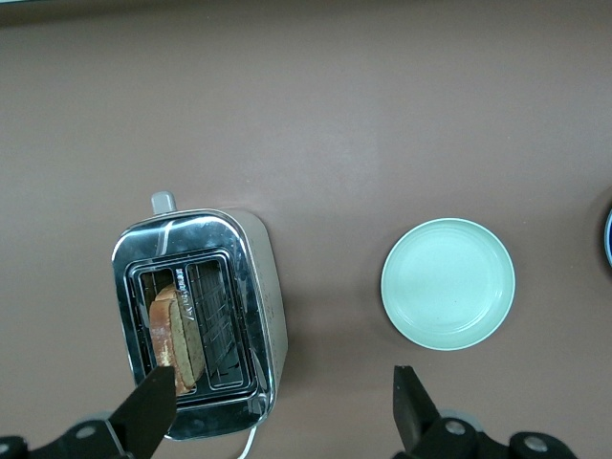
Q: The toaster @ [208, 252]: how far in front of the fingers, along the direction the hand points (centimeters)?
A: 22.8
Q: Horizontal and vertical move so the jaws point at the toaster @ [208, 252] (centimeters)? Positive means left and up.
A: [9.5, 2.2]
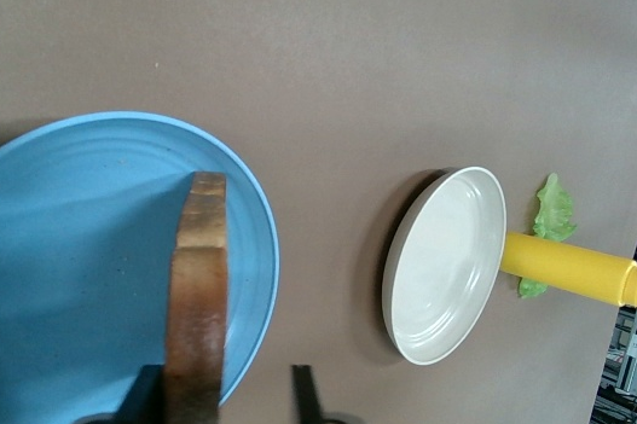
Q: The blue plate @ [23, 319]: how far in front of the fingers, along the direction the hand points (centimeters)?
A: 6.0
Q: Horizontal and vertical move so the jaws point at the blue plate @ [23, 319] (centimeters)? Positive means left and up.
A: [10.1, 0.6]
